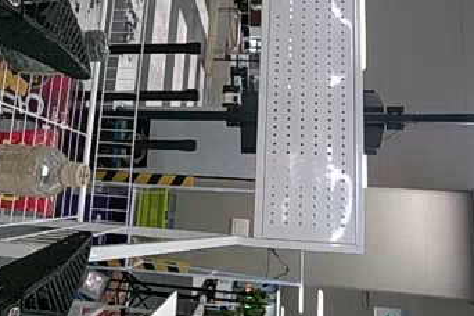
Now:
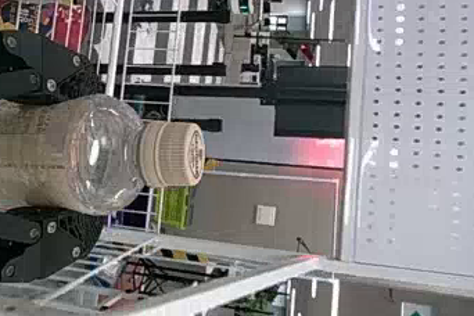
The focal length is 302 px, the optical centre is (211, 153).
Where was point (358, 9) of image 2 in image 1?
[262, 63]
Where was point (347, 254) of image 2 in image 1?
[257, 233]
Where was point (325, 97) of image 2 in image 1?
hidden
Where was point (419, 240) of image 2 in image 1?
[305, 220]
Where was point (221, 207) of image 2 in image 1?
[199, 221]
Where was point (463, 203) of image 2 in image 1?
[332, 193]
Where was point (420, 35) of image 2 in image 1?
[303, 81]
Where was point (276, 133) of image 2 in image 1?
[243, 151]
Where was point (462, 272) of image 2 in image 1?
[333, 240]
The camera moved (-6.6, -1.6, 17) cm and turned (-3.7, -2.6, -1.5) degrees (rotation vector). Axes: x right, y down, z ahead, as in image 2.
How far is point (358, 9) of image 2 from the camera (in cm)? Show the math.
Match in image 1: (262, 63)
Lens distortion: small
With the camera's turn undone = (262, 63) rotated by (3.7, 2.6, 1.5) degrees = (280, 42)
Shift in x = 280 - 358 = -78 px
Pixels from centre = 280 - 211 = 69 px
Depth = (focal length * move right - pixels from centre * move ahead) / shift = (302 * (-6.6) - 69 * 17) / (-78) = (-1993.2 - 1173) / (-78) = -3166.2 / (-78) = 40.6 cm
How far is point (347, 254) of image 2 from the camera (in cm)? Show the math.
Match in image 1: (257, 233)
Lens distortion: small
With the camera's turn undone = (257, 233) rotated by (3.7, 2.6, 1.5) degrees = (268, 214)
Shift in x = 268 - 347 = -79 px
Pixels from centre = 268 - 211 = 57 px
Depth = (focal length * move right - pixels from centre * move ahead) / shift = (302 * (-6.6) - 57 * 17) / (-79) = (-1993.2 - 969) / (-79) = -2962.2 / (-79) = 37.5 cm
